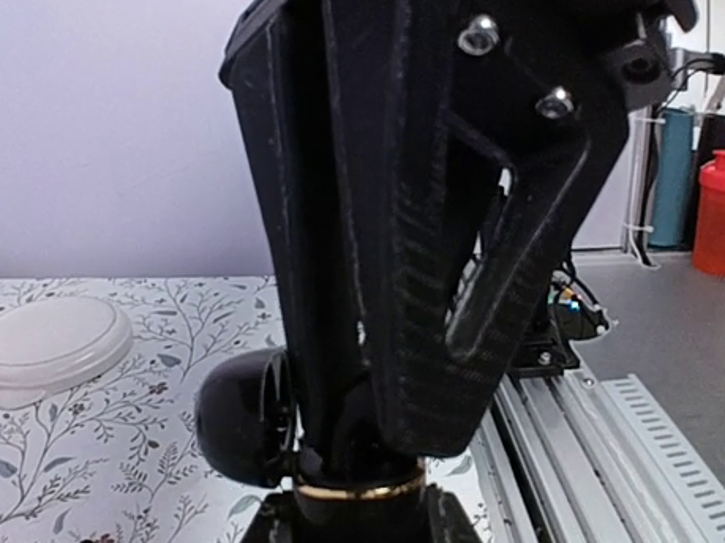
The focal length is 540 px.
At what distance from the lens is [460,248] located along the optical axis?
0.106 m

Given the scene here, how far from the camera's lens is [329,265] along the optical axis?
8.8 cm

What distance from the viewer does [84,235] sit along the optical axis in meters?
0.724

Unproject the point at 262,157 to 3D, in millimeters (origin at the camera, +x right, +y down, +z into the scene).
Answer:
(-18, -21, 95)

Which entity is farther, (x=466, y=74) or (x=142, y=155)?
(x=142, y=155)

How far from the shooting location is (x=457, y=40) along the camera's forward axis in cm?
7.6

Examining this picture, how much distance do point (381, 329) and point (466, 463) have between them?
1.051ft

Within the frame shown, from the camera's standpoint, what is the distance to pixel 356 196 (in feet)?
0.244

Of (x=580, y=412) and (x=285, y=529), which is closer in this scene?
(x=285, y=529)

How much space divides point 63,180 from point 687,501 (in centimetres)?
81.2

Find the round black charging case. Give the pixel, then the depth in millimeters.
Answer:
(360,542), 73 millimeters

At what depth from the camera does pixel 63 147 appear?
67.4 centimetres

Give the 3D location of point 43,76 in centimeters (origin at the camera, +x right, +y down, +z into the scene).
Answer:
(-45.0, -26.9, 63.3)

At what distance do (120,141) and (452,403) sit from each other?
717 millimetres

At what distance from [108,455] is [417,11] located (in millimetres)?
394

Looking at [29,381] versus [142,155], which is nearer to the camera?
[29,381]

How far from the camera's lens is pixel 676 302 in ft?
1.886

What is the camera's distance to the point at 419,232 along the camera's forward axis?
0.071 m
